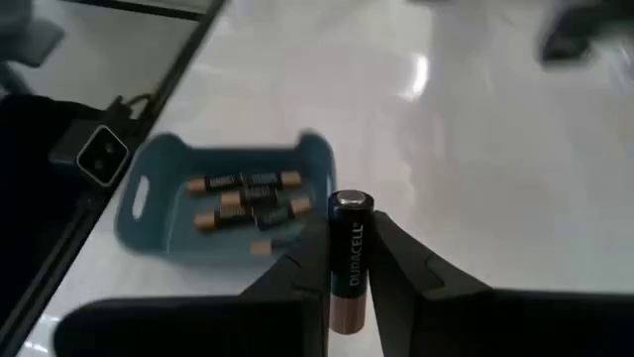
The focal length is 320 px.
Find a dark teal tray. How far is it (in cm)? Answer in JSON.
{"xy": [159, 233], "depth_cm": 26.4}
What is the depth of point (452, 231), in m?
0.28
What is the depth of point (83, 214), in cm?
28.4
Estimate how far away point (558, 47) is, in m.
0.20
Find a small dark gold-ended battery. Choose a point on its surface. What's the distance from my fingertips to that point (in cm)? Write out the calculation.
Where the fingertips would meet: at (346, 233), depth ≈ 10.9 cm
Small dark gold-ended battery: at (232, 216), depth ≈ 27.9 cm
Forward = object depth - fingertip depth = 27.9 - 10.9 = 17.0 cm
Right of the fingertips ≈ -8.3 cm
Down from the fingertips ≈ 1.5 cm
Total distance = sqrt(forward^2 + right^2 + down^2) = sqrt(17.0^2 + (-8.3)^2 + 1.5^2) = 19.0 cm
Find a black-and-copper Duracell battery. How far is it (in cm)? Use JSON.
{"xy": [351, 203], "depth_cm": 9.2}
